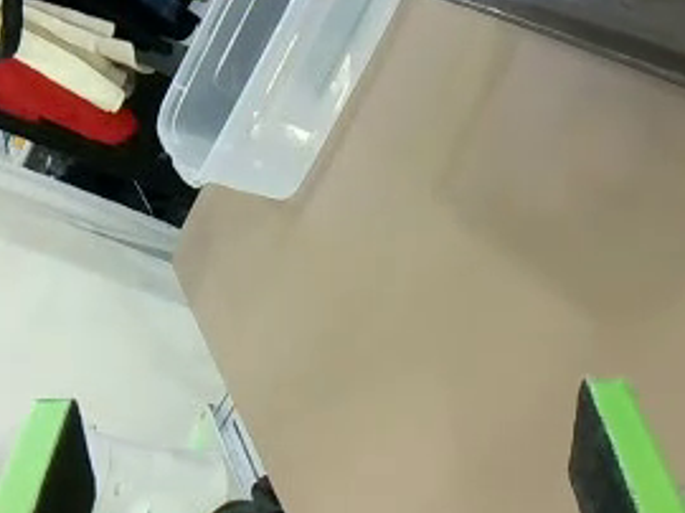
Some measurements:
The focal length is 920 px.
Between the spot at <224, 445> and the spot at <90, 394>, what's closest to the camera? The spot at <224, 445>.
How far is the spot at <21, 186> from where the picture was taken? 7.4 feet.
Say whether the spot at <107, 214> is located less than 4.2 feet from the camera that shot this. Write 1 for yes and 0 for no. 0
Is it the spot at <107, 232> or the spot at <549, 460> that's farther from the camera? The spot at <107, 232>.
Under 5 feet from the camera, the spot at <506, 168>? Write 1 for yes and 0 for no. 1
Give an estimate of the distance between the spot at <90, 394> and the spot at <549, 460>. 5.9 feet.
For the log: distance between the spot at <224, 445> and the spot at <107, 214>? 4.7 feet.
